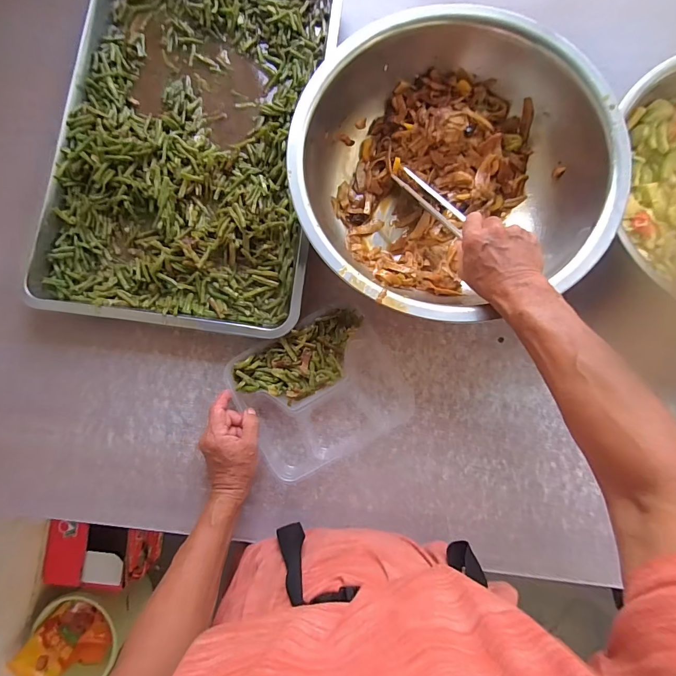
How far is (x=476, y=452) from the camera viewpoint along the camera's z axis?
0.524 metres

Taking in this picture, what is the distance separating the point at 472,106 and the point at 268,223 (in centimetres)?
32.9

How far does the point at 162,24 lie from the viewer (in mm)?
547

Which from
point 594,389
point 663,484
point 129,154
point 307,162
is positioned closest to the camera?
point 663,484

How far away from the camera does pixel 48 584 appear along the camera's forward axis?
3.235 feet

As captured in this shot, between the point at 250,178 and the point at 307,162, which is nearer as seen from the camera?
the point at 307,162

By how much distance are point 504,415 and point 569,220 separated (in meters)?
0.271

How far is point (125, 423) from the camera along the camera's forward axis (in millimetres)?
514

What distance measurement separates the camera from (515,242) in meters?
0.405

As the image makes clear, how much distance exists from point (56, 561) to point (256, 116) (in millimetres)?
1240

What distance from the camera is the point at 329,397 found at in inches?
20.70

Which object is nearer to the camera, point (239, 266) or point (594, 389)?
point (594, 389)

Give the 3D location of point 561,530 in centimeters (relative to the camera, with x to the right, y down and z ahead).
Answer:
(28.7, 24.9, 51.2)

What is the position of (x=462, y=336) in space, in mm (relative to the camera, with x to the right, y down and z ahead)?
(174, -3, 540)

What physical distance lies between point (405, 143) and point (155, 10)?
45.0 cm

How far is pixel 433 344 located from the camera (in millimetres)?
538

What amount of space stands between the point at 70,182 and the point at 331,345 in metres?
0.444

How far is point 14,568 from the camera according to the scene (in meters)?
0.921

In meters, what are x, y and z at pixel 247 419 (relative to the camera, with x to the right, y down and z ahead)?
(-0.120, 0.105, 0.481)

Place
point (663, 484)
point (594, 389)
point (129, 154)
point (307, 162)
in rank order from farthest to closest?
point (129, 154), point (307, 162), point (594, 389), point (663, 484)

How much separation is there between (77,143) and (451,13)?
52.8 centimetres

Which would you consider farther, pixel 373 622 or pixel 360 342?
pixel 360 342

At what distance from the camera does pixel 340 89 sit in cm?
46.9
